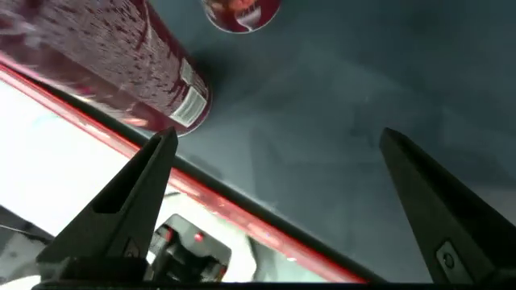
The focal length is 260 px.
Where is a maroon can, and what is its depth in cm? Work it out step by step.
Position in the image: (239, 16)
Opposite edges: (207, 16), (273, 16)
Apparent size = 273 - 207 = 66 px
Real size ≈ 5.4 cm
Distance = focal length * real size / apparent size = 260 * 5.4 / 66 = 21.3 cm
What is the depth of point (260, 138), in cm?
20.6
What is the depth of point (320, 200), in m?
0.194
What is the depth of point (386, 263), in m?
0.183
